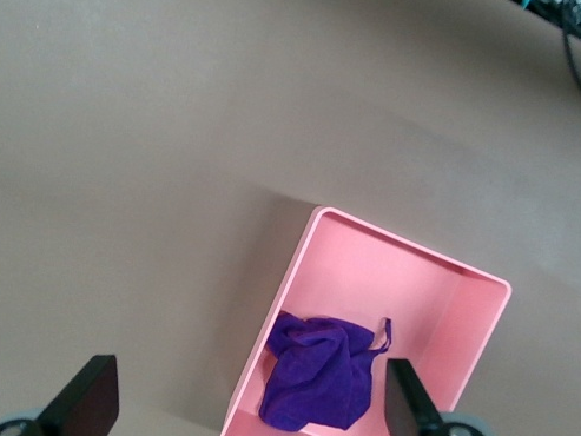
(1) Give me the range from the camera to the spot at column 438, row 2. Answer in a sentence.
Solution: The camera sees the spot at column 438, row 2 at a depth of 0.562 meters.
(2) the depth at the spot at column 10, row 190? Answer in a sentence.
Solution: The z-distance from the camera to the spot at column 10, row 190 is 0.566 meters.
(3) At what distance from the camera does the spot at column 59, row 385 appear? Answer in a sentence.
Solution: The spot at column 59, row 385 appears at a camera distance of 0.611 meters.
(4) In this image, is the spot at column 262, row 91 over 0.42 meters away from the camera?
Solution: Yes
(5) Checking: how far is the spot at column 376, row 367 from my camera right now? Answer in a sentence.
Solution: The camera is separated from the spot at column 376, row 367 by 0.633 meters.
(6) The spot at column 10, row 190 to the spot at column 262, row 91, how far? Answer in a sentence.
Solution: Taking depth into account, the spot at column 10, row 190 and the spot at column 262, row 91 are 0.341 meters apart.
